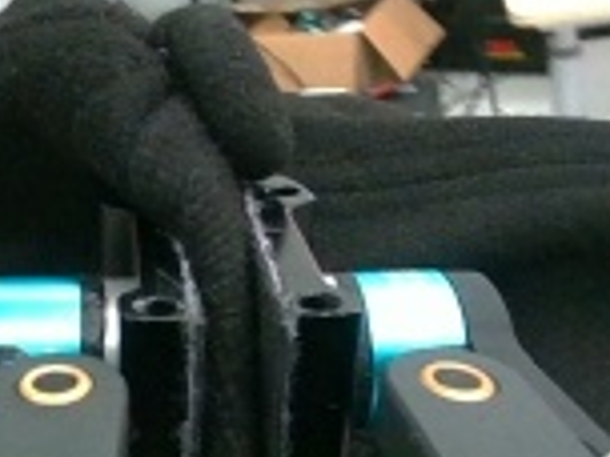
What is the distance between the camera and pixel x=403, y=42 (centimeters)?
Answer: 257.4 cm.
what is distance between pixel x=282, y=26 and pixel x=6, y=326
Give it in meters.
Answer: 2.635 m.
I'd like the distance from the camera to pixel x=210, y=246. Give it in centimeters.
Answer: 9.2 cm.
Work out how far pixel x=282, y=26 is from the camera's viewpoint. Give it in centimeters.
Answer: 264.2 cm.
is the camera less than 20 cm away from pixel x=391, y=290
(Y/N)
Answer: Y.
